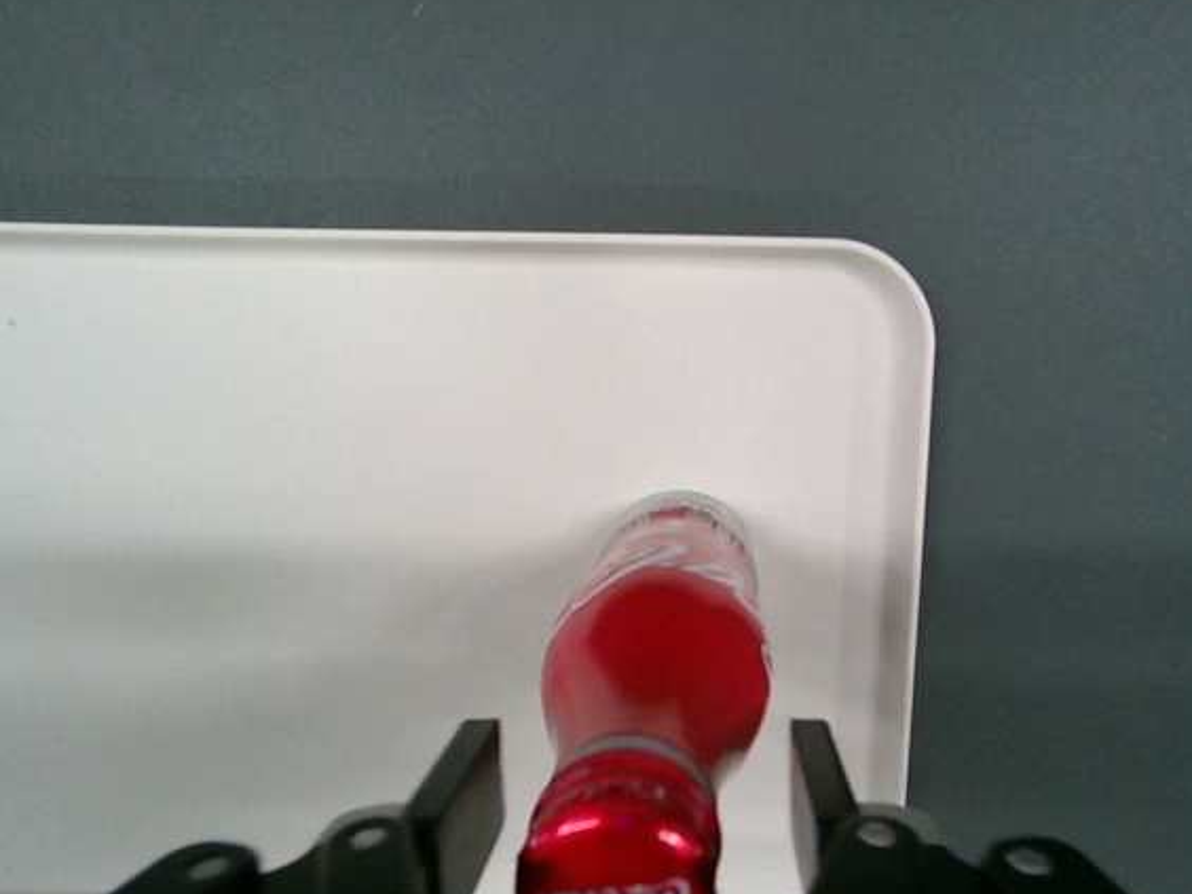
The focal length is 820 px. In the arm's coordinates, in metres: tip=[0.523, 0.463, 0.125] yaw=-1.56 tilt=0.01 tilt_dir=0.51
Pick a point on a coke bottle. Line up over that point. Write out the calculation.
Coke bottle: pixel (658, 668)
Where the gripper would land: (635, 758)
Offset right in the image ≈ 0.005 m
Offset up in the image ≈ 0.019 m
Image right, in the arm's axes = (cos(yaw), sin(yaw)) = (cos(-1.56), sin(-1.56)) = (0.011, -1.000)
Image up, in the arm's axes = (-sin(yaw), cos(yaw)) = (1.000, 0.011)
Move = offset right × image right + offset up × image up = 0.005 × (0.011, -1.000) + 0.019 × (1.000, 0.011) = (0.019, -0.005) m
New position = tip + move = (0.523, 0.463) + (0.019, -0.005) = (0.542, 0.458) m
Length of the move = √(0.019² + (-0.005)²) = 0.01965 m
Already lined up (within 0.02 m)? 0.01965 < 0.02, so yes
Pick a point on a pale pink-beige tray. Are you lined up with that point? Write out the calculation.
Pale pink-beige tray: pixel (254, 501)
Where the gripper would land: (635, 758)
Offset right in the image ≈ -0.147 m
Offset up in the image ≈ 0.031 m
Image right, in the arm's axes = (cos(yaw), sin(yaw)) = (cos(-1.56), sin(-1.56)) = (0.011, -1.000)
Image up, in the arm's axes = (-sin(yaw), cos(yaw)) = (1.000, 0.011)
Move = offset right × image right + offset up × image up = -0.147 × (0.011, -1.000) + 0.031 × (1.000, 0.011) = (0.029, 0.147) m
New position = tip + move = (0.523, 0.463) + (0.029, 0.147) = (0.552, 0.610) m
Length of the move = √(0.029² + 0.147²) = 0.150 m
Lined up (within 0.02 m)? 0.150 ≥ 0.02, so no
